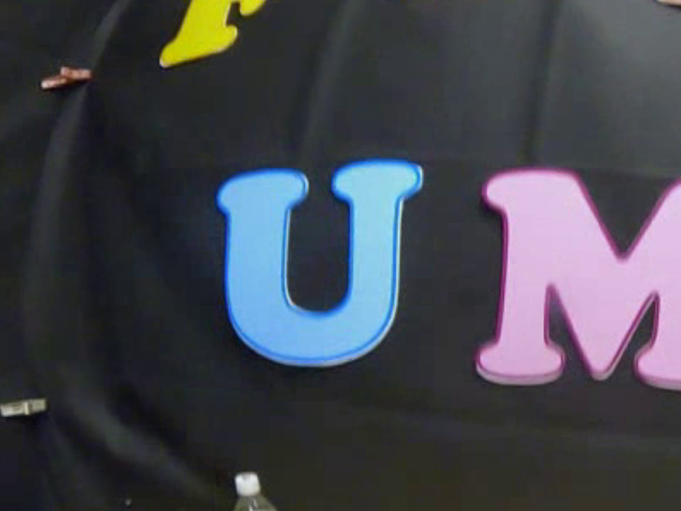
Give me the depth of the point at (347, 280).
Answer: Somewhere near 82.6 cm.
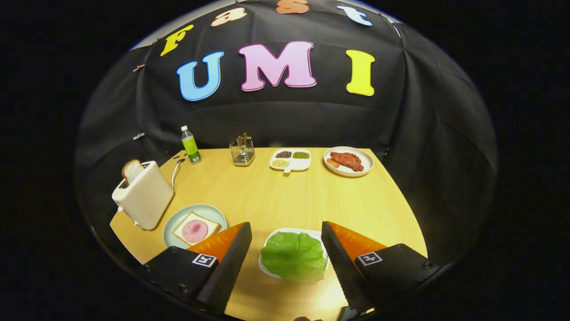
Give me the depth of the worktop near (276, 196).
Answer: Somewhere near 42.2 cm.
